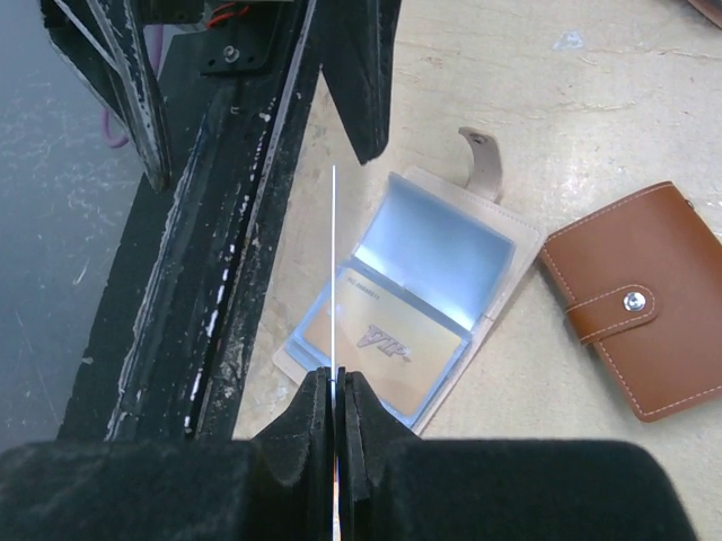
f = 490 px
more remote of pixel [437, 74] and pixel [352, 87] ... pixel [437, 74]
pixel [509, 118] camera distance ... 13 inches
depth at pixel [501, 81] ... 13 inches
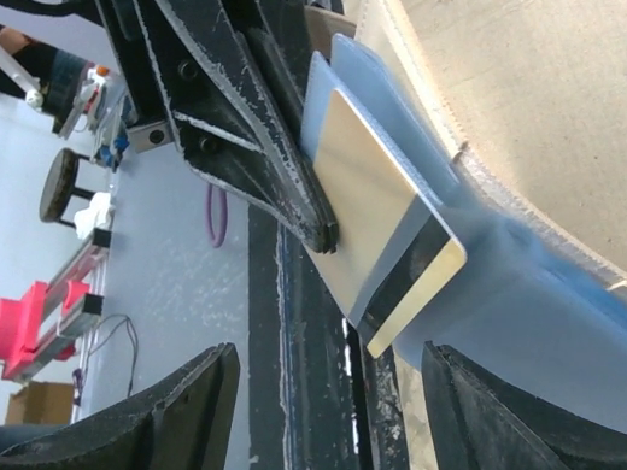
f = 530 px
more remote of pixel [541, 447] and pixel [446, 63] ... pixel [446, 63]
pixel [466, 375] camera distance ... 4 inches
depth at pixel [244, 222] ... 19 inches
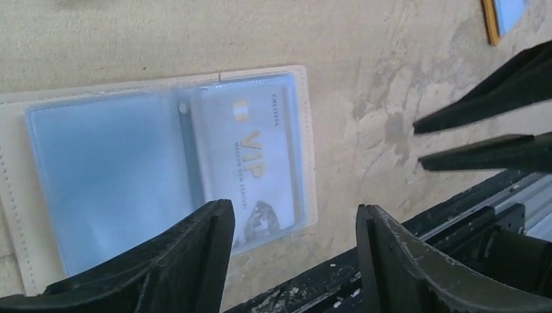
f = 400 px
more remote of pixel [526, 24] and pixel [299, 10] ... pixel [526, 24]
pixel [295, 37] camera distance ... 9 inches
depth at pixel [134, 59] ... 7 inches
